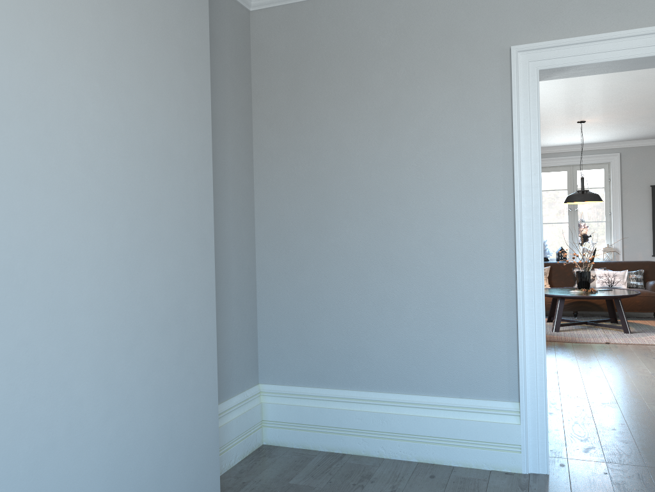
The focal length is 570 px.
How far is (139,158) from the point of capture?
2.08m

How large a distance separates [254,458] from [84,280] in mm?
1816

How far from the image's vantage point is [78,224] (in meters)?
1.80

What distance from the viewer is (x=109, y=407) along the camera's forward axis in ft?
6.28

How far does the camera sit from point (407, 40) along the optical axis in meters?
3.16

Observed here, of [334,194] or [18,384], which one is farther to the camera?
[334,194]

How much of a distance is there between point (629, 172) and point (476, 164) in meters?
7.44

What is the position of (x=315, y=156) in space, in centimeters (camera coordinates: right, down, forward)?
(-7, -51, 336)

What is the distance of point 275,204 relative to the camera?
3.45m

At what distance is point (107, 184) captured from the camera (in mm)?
1927

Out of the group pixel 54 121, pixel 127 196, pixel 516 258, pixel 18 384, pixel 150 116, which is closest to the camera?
pixel 18 384

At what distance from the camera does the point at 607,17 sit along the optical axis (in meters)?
2.80

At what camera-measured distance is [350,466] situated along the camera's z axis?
10.1 feet

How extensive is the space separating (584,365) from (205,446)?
13.6 ft

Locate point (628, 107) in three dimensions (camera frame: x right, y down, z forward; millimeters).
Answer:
(3580, -1604, 6748)

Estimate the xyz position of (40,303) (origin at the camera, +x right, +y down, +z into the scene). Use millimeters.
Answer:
(-840, 178, 1660)

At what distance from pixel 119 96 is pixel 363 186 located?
1582 mm

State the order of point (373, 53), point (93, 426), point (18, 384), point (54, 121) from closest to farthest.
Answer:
point (18, 384)
point (54, 121)
point (93, 426)
point (373, 53)

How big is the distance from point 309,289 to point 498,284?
1.08 meters

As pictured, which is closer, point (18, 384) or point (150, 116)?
point (18, 384)

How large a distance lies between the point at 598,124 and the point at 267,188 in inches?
237

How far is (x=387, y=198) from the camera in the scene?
320cm

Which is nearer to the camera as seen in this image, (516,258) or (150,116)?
(150,116)
